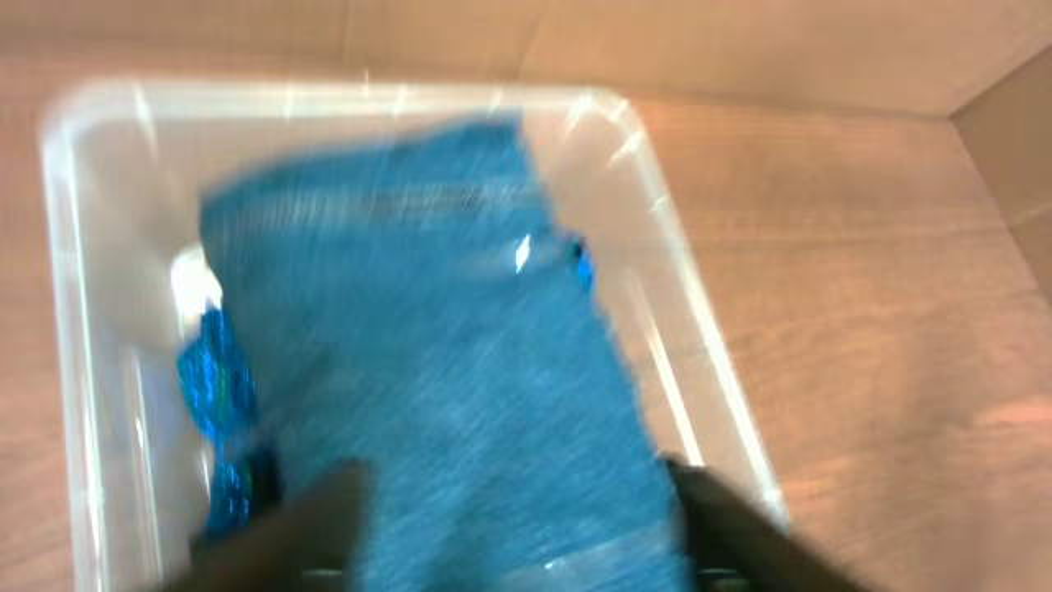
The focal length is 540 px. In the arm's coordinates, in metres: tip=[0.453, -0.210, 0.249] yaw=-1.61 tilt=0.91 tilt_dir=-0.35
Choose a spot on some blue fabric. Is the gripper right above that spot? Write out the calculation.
Blue fabric: pixel (396, 262)
Spot straight below the gripper: (363, 509)
Gap right in the picture ≈ -0.011 m, ignoring height (the point only appears right of the landing spot because of the viewpoint)
Gap up in the picture ≈ 0.103 m
Picture right, in the arm's axes = (cos(yaw), sin(yaw)) = (cos(-1.61), sin(-1.61)) = (-0.039, -0.999)
Picture up, in the arm's axes = (-sin(yaw), cos(yaw)) = (0.999, -0.039)
Move = gap right × picture right + gap up × picture up = -0.011 × (-0.039, -0.999) + 0.103 × (0.999, -0.039) = (0.103, 0.007) m
Target = tip + move = (0.453, -0.210) + (0.103, 0.007) = (0.556, -0.203) m
Length of the move = √(0.103² + 0.007²) = 0.103 m
Lined up (within 0.02 m)? 0.103 ≥ 0.02, so no
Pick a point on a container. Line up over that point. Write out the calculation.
Container: pixel (148, 138)
Spot straight below the gripper: (363, 509)
Gap right in the picture ≈ -0.116 m
Gap up in the picture ≈ 0.137 m
Picture right, in the arm's axes = (cos(yaw), sin(yaw)) = (cos(-1.61), sin(-1.61)) = (-0.039, -0.999)
Picture up, in the arm's axes = (-sin(yaw), cos(yaw)) = (0.999, -0.039)
Move = gap right × picture right + gap up × picture up = -0.116 × (-0.039, -0.999) + 0.137 × (0.999, -0.039) = (0.141, 0.111) m
Target = tip + move = (0.453, -0.210) + (0.141, 0.111) = (0.594, -0.099) m
Length of the move = √(0.141² + 0.111²) = 0.179 m
Already lined up (within 0.02 m)? 0.179 ≥ 0.02, so no
